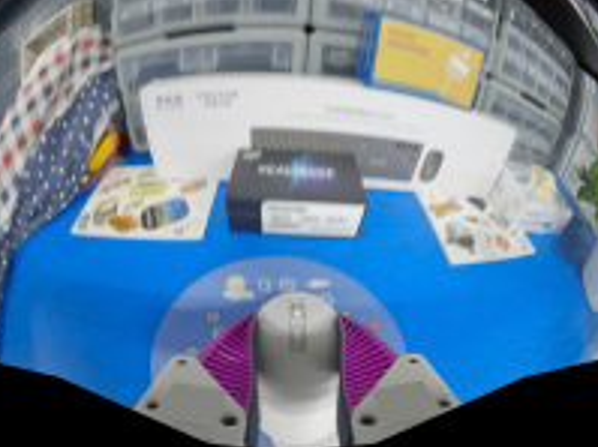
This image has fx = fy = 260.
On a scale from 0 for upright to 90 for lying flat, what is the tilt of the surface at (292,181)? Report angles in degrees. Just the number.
89
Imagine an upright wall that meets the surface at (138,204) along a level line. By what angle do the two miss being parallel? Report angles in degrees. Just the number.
90
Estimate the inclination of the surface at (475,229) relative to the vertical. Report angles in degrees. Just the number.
90
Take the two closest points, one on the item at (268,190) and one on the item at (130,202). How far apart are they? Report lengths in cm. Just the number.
3.3
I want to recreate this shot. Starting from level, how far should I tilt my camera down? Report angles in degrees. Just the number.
46
